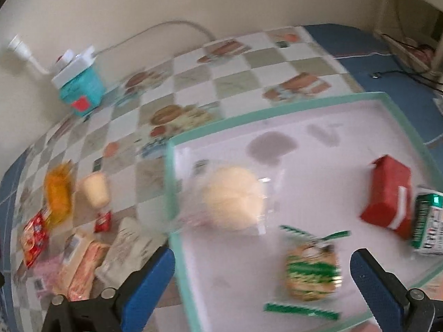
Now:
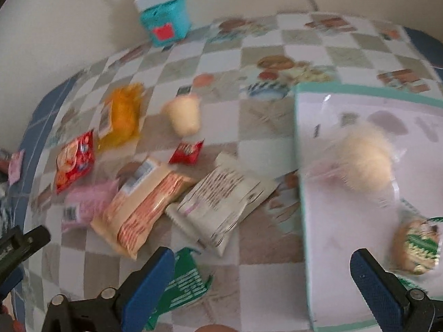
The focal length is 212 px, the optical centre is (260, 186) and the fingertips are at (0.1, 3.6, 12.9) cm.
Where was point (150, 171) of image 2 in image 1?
[77, 244]
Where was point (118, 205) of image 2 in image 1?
[63, 275]
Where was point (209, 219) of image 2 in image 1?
[119, 276]
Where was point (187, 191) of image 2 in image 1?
[105, 255]
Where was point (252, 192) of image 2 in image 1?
[145, 249]
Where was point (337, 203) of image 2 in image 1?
[216, 245]
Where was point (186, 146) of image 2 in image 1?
[100, 216]
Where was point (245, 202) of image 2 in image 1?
[140, 258]
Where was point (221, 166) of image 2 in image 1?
[123, 230]
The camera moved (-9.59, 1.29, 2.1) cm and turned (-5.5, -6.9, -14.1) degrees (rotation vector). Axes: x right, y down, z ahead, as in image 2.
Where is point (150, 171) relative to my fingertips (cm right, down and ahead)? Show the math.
In image 1: (77, 244)
Lens distortion: too large to triangulate
Depth by eye: about 17.5 cm
Right of the camera: about -10.2 cm
Down from the camera: about -1.4 cm
Offset = (right, down, depth) - fingertips = (-10.2, -1.4, 17.5) - (0.1, 3.6, 12.9) = (-10.3, -5.0, 4.6) cm
Is that point where the fingertips would close? no
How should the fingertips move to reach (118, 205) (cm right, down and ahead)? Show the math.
In image 1: (63, 275)
Lens distortion: too large to triangulate
Depth by eye: about 15.4 cm
Right of the camera: about -12.4 cm
Down from the camera: about 1.6 cm
Offset = (right, down, depth) - fingertips = (-12.4, 1.6, 15.4) - (0.1, 3.6, 12.9) = (-12.5, -2.0, 2.5) cm
Is that point where the fingertips would close? no
